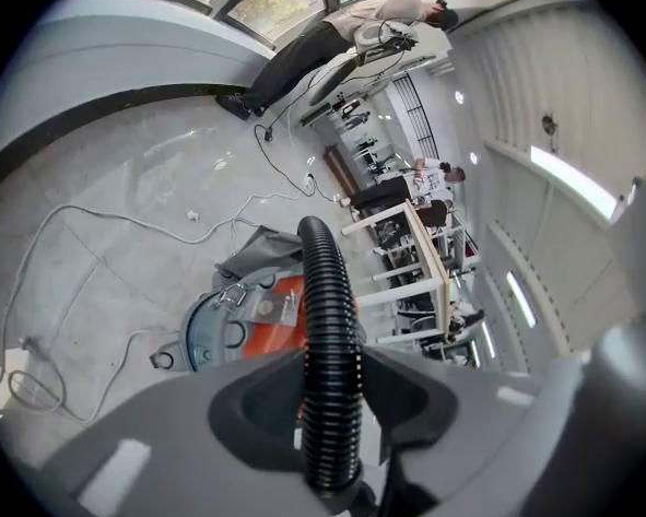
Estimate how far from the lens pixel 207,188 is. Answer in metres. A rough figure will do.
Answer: 0.57 metres.
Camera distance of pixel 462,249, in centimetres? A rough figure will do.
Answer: 297 centimetres.
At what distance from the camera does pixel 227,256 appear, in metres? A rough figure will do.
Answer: 0.58 metres.
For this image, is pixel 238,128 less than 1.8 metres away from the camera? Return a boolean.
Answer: True
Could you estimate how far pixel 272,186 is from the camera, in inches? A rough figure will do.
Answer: 37 inches.
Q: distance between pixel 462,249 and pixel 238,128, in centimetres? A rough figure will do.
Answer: 422 centimetres.
